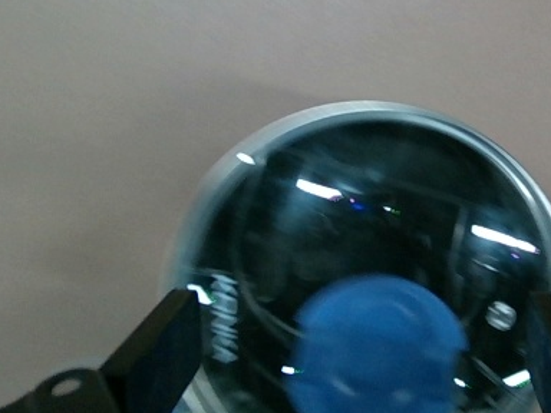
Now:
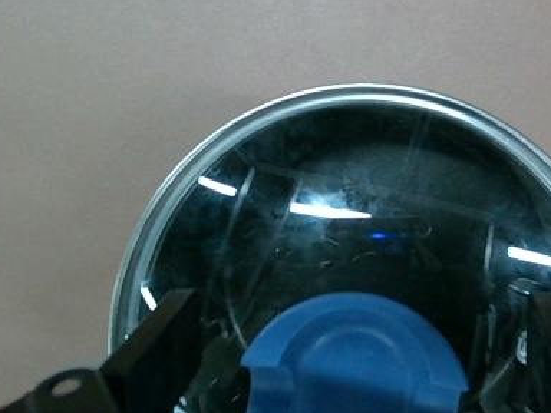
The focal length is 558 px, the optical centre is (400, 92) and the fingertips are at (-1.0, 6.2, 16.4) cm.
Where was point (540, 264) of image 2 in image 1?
[502, 244]
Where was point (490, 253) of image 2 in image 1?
[462, 232]
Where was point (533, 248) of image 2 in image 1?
[496, 230]
